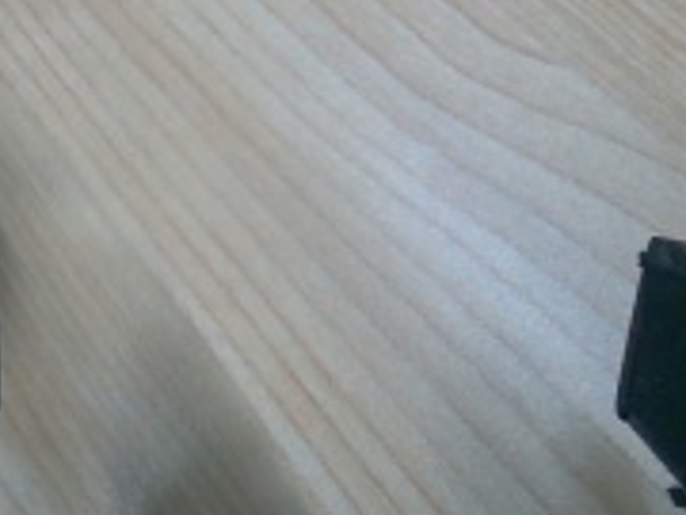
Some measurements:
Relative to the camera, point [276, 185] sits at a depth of 14.7 centimeters.
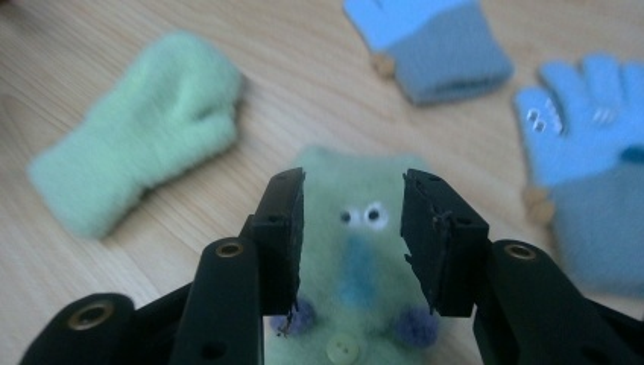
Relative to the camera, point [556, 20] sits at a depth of 20.9 centimeters.
